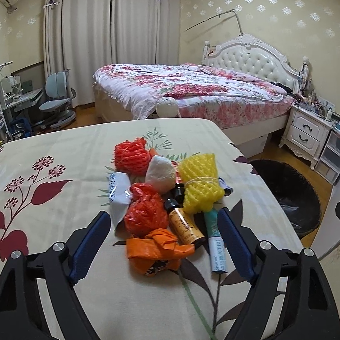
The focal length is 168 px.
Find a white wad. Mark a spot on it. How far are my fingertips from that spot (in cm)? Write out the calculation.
Where the fingertips would meet: at (161, 212), depth ≈ 13.1 cm
White wad: at (160, 172), depth ≈ 21.5 cm
Ahead = object depth - fingertip depth = 21.5 - 13.1 = 8.4 cm
Right of the fingertips ≈ -0.1 cm
Down from the fingertips ≈ -3.0 cm
Straight-line distance = √(ahead² + right² + down²) = √(8.4² + (-0.1)² + (-3.0)²) = 8.9 cm
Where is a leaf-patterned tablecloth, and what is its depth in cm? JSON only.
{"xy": [37, 231], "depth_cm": 17.8}
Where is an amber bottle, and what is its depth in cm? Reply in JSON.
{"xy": [184, 225], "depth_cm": 18.0}
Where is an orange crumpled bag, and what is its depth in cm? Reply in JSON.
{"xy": [158, 251], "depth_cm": 14.3}
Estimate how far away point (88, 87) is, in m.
2.40
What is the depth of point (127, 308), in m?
0.12
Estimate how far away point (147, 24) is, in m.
2.17
